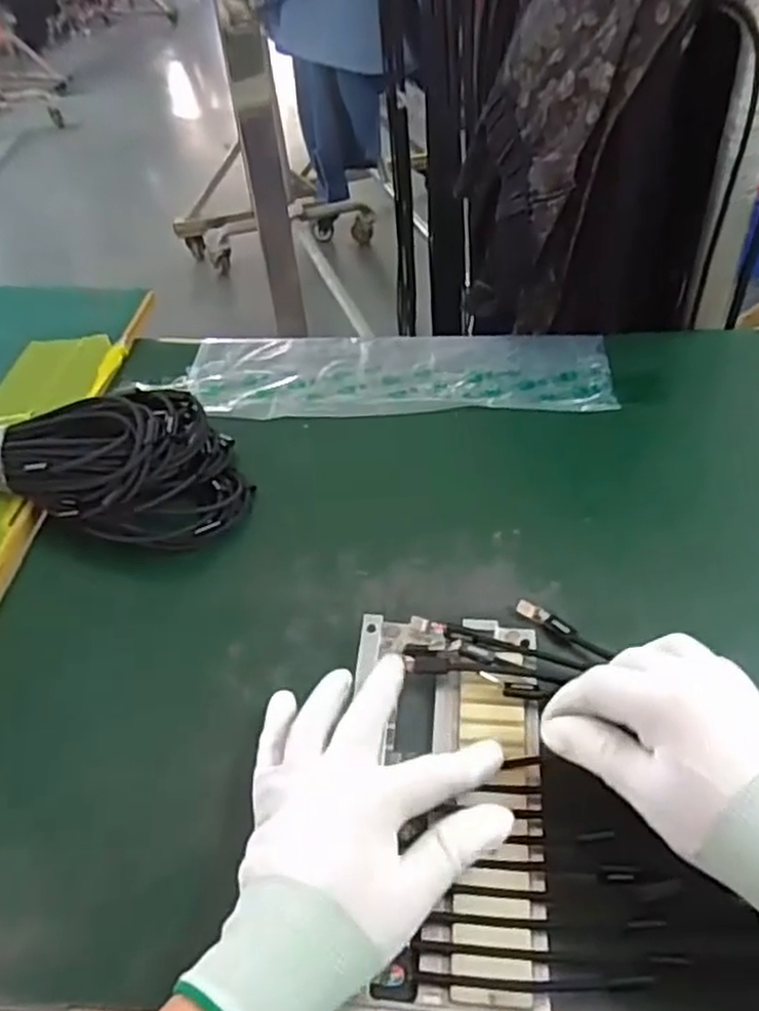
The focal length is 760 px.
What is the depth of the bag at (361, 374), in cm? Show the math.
Edges: (162, 380), (611, 377)
Real span ≈ 37.4 cm
Span in pixels = √((611 - 162)² + (380 - 377)²) = 449 px
Distance from the camera = focal length · real span / span in pixels = 760 · 37.4 / 449 = 63.3 cm
